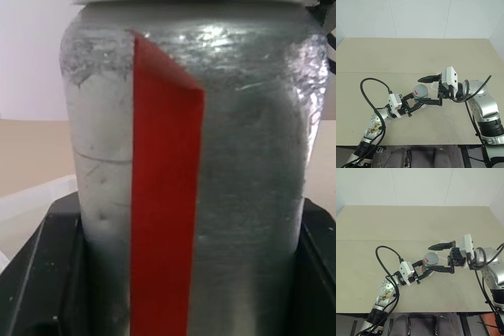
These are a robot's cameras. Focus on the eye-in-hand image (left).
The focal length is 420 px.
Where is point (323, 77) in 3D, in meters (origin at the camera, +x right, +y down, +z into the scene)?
(0.024, -0.014, 0.066)

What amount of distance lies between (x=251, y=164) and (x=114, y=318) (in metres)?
0.036

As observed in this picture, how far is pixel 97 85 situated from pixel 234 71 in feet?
0.065

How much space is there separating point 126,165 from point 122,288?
0.86 inches

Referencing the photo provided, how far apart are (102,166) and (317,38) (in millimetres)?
38

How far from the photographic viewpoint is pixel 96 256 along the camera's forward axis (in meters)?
0.070

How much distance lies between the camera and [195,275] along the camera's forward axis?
66 mm

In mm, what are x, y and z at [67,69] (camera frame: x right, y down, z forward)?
(-16, -16, 66)

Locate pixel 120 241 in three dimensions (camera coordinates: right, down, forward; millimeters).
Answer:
(-7, 12, 66)

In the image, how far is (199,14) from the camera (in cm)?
5.9

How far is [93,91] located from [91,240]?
0.025 meters

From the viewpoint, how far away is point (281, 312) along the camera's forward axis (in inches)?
2.95

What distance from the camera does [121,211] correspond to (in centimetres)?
6.4

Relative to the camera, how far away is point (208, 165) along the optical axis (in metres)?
0.061

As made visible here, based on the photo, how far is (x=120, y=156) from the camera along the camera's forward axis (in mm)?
62

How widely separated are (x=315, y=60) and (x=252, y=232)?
0.027m

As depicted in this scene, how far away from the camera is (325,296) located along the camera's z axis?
0.064 meters

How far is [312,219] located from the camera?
78 mm
